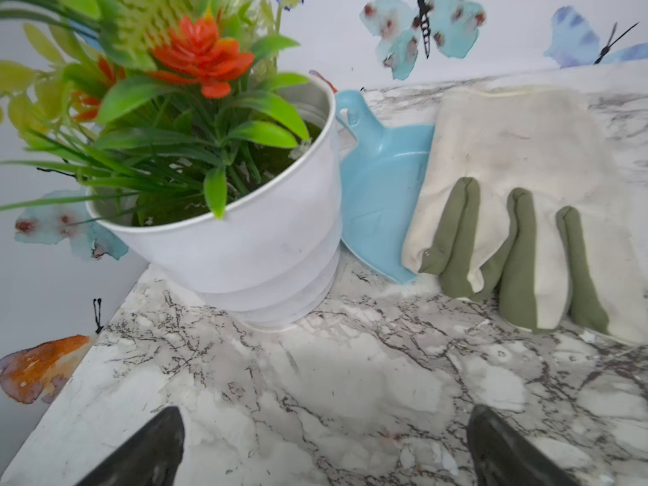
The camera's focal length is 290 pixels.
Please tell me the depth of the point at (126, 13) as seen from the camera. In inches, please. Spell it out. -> Three inches
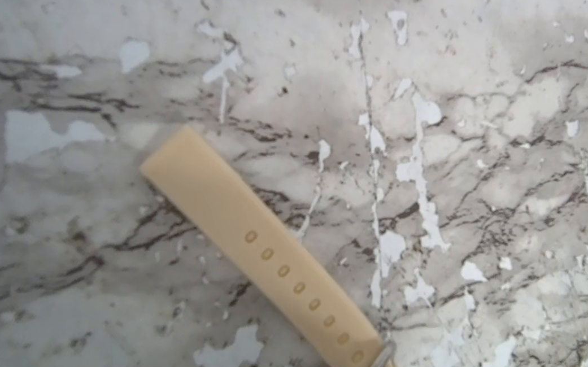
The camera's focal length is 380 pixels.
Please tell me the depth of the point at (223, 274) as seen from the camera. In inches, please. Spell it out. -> Four inches
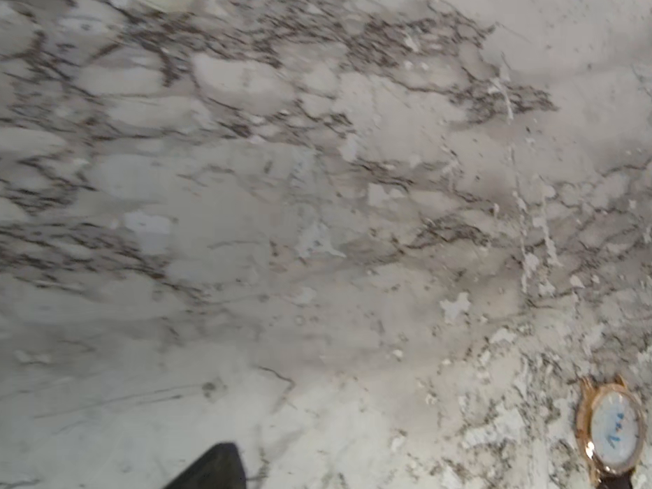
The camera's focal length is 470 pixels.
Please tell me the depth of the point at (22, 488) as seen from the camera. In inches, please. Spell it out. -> Seven inches
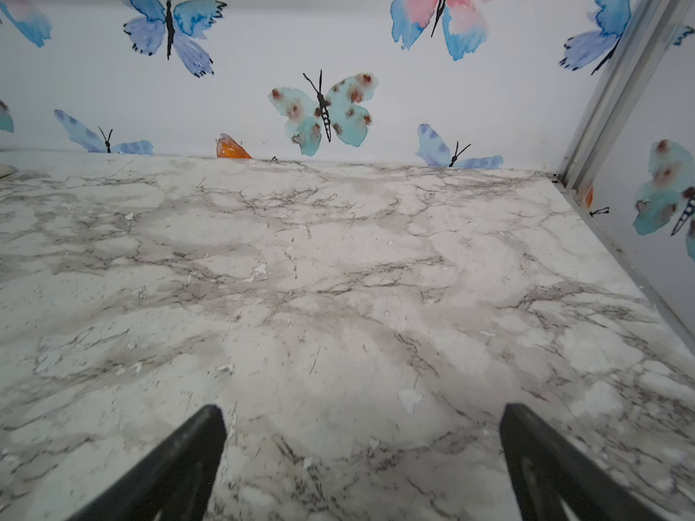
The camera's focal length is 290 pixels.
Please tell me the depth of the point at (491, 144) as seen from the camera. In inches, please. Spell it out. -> Sixteen inches
